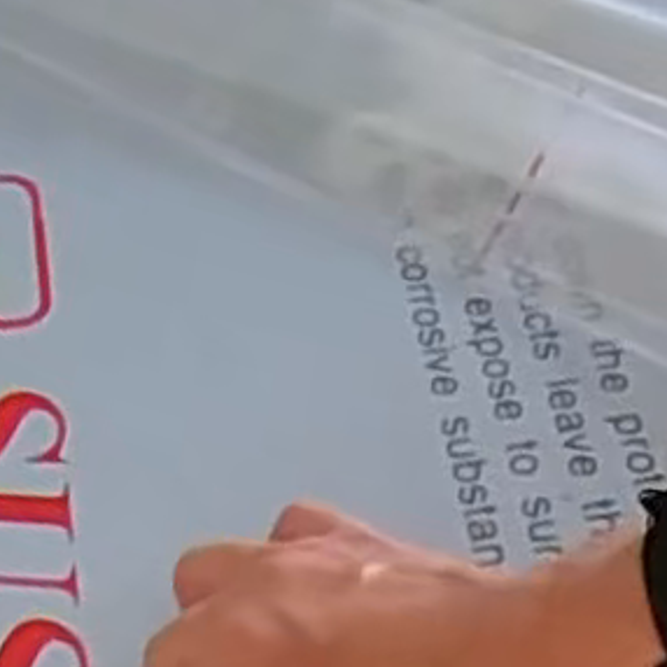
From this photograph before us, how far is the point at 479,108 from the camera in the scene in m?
0.579

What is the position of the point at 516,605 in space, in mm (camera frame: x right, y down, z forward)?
(44, 65, 385)

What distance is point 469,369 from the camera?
0.526 meters

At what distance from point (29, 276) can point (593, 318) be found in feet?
0.650

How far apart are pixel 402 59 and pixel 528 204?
0.080 meters

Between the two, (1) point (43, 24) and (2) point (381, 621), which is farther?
(1) point (43, 24)

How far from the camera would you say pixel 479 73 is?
23.06 inches

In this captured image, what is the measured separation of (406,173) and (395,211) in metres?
0.016

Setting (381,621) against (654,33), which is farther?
(654,33)

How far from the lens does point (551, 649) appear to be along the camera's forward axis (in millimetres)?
377

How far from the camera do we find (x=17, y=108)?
1.915ft

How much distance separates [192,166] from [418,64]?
9.6 centimetres

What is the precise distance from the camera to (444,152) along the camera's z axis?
56.9 centimetres

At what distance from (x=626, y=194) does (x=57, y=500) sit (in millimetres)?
226

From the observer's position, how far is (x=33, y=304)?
1.781ft

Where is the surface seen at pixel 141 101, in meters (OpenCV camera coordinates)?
(-0.075, -0.090, 0.591)

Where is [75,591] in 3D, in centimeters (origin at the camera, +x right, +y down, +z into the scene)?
(-8.1, 8.1, 49.1)

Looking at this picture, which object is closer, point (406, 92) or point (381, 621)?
point (381, 621)

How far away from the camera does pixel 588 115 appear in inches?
22.50

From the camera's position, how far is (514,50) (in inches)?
23.17

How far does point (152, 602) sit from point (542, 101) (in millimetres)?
236
